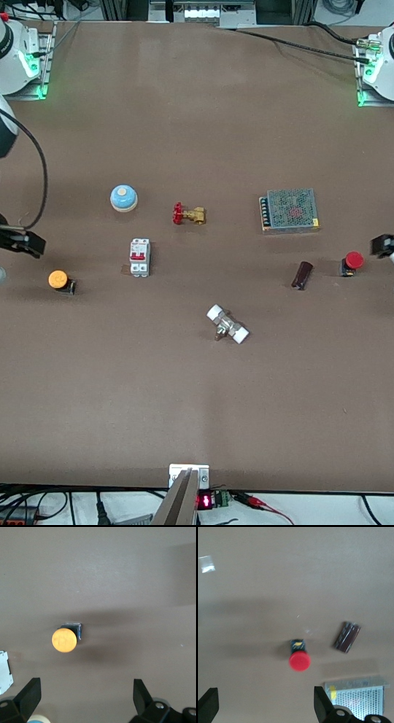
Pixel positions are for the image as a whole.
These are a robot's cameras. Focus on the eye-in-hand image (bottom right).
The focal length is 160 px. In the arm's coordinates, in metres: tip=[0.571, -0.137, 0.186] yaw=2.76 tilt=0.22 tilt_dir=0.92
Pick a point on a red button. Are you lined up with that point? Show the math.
Red button: at (299, 660)
Going straight down, the gripper lands at: (277, 630)
Offset right in the image ≈ 0.043 m
Offset up in the image ≈ -0.033 m
Image right, in the arm's axes = (cos(yaw), sin(yaw)) = (cos(2.76), sin(2.76)) = (-0.928, 0.372)
Image up, in the arm's axes = (-sin(yaw), cos(yaw)) = (-0.372, -0.928)
Move = offset right · image right + offset up · image up = 0.043 · (-0.928, 0.372) + (-0.033) · (-0.372, -0.928) = (-0.028, 0.047) m
Goal = tip + move = (0.571, -0.137) + (-0.028, 0.047) = (0.543, -0.090) m
Length of the move = √((-0.028)² + 0.047²) = 0.055 m
Lined up (within 0.02 m)? 0.055 ≥ 0.02, so no
